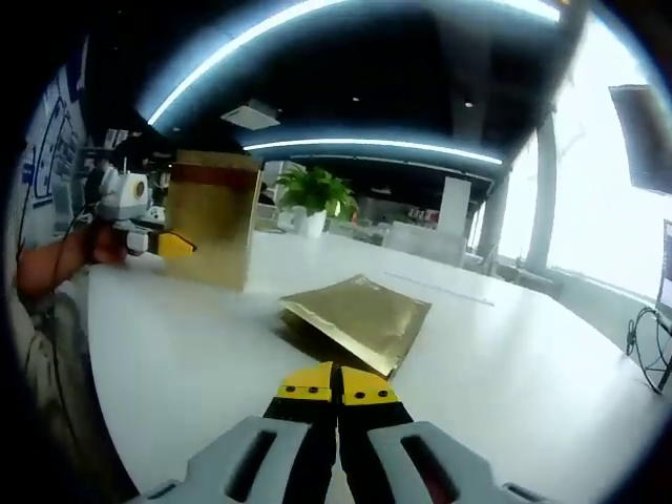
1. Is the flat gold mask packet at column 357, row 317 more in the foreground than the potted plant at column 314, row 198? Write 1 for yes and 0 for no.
1
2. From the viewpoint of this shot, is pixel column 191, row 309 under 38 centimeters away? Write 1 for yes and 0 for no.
1
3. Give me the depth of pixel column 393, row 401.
7.3 centimeters
